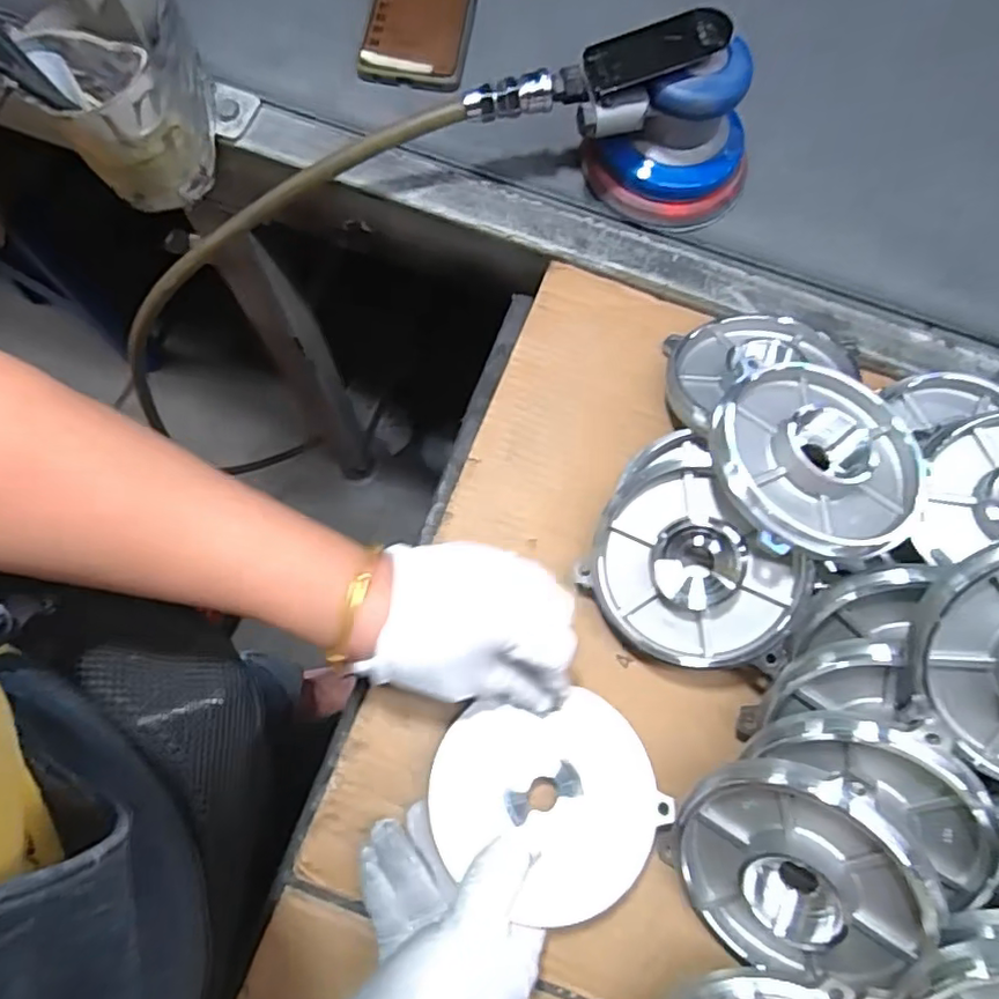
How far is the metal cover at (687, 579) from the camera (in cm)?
36.1
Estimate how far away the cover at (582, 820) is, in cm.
33.7
